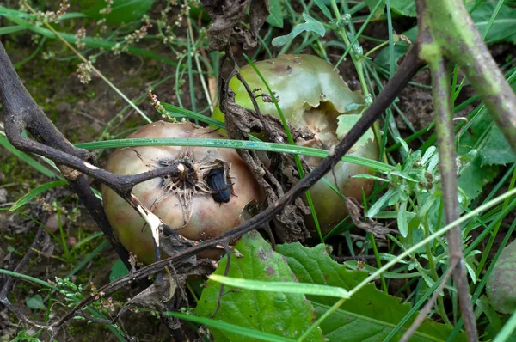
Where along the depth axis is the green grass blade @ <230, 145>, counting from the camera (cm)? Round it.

37

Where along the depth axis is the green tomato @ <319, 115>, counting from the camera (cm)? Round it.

42

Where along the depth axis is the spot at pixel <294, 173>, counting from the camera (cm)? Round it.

40

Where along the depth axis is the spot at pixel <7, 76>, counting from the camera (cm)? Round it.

38

